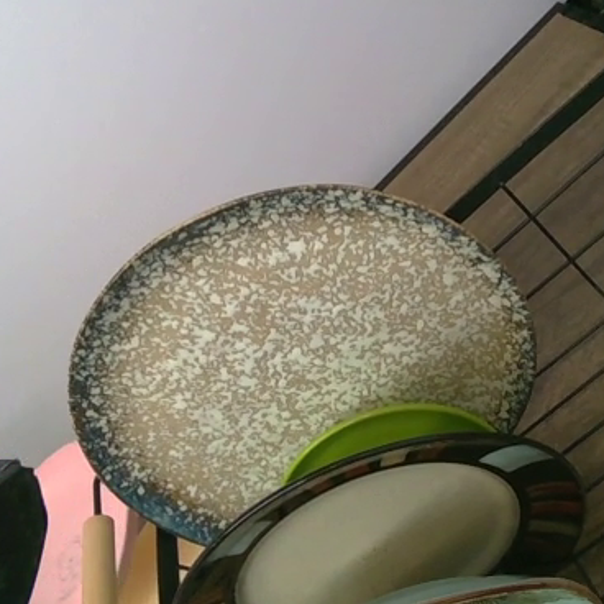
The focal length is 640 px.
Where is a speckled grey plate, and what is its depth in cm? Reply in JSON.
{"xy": [299, 309], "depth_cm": 36.3}
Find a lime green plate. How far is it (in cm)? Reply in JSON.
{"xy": [383, 425], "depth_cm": 36.9}
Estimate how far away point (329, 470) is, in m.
0.270
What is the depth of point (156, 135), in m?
0.623
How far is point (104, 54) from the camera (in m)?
0.570
